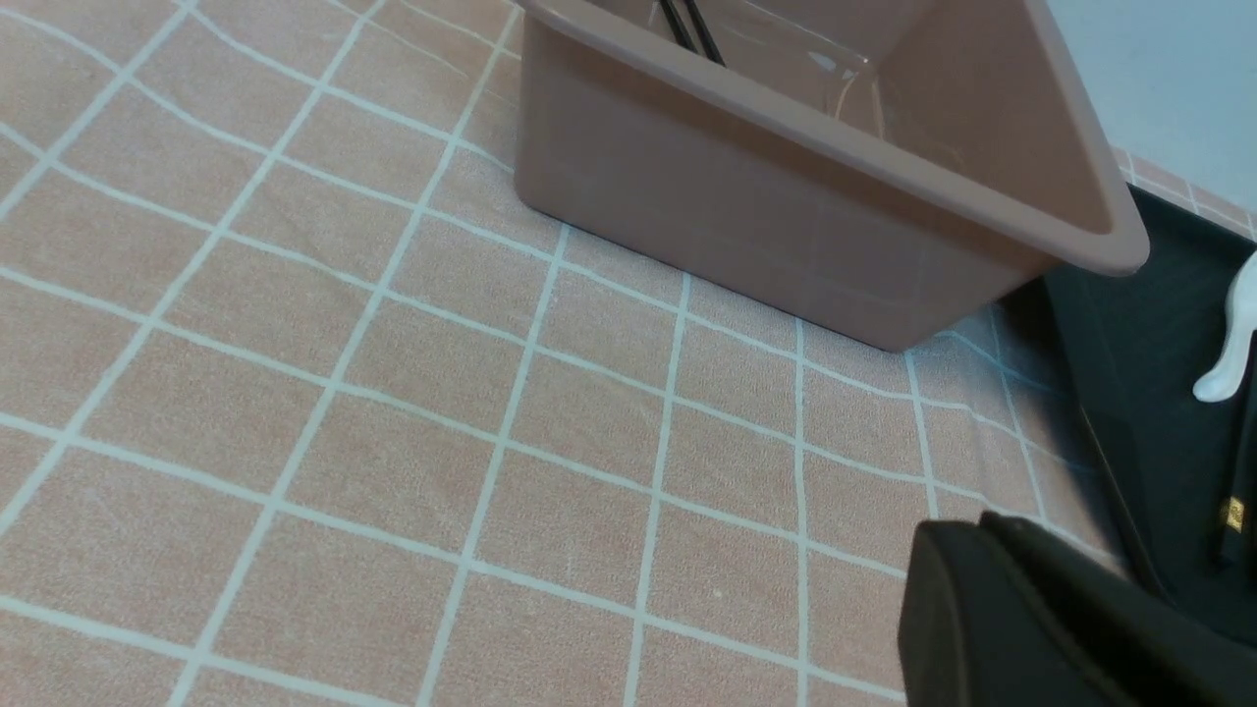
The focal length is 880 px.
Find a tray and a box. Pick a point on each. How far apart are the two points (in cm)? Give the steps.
Tray: at (1149, 394), depth ~ 39.1 cm
Box: at (747, 227), depth ~ 29.3 cm
Offset across the image ~ 19.7 cm
Depth offset = 39.1 - 29.3 = 9.8 cm
Total distance = sqrt(offset across the image**2 + depth offset**2) = sqrt(19.7**2 + 9.8**2) = 22.0 cm
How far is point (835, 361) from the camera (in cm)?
32.5
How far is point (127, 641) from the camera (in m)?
0.180
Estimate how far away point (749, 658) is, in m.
0.233
